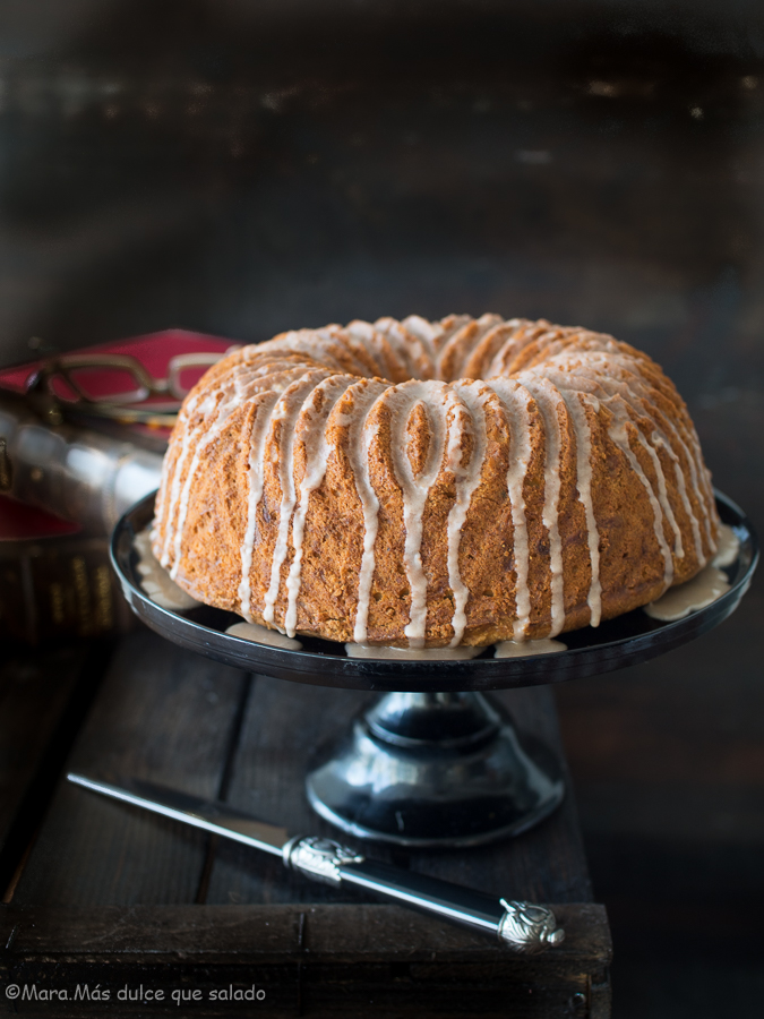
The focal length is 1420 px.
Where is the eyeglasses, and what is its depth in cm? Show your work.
Position in the image: (120, 385)
Endpoints: (29, 385), (224, 356)
Span in the image = √((224 − 29)² + (385 − 356)²) = 197 px
Real span ≈ 11.8 cm
Distance = focal length × real span / span in the image = 1420 × 11.8 / 197 = 85.1 cm
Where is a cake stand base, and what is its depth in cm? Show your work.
Position in the image: (435, 772)
Endpoints: (308, 775), (561, 775)
Span in the image = 561 − 308 = 253 px
Real span ≈ 11.8 cm
Distance = focal length × real span / span in the image = 1420 × 11.8 / 253 = 66.2 cm
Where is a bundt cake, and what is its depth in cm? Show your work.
Position in the image: (432, 482)
Endpoints: (161, 487), (709, 478)
Span in the image = √((709 − 161)² + (487 − 478)²) = 548 px
Real span ≈ 22.1 cm
Distance = focal length × real span / span in the image = 1420 × 22.1 / 548 = 57.3 cm
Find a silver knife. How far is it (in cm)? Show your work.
Position in the image: (345, 864)
Endpoints: (70, 772), (559, 939)
Span in the image = √((559 − 70)² + (939 − 772)²) = 517 px
Real span ≈ 21.6 cm
Distance = focal length × real span / span in the image = 1420 × 21.6 / 517 = 59.3 cm
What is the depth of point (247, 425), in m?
0.580
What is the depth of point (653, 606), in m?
0.595
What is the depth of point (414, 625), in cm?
56.0
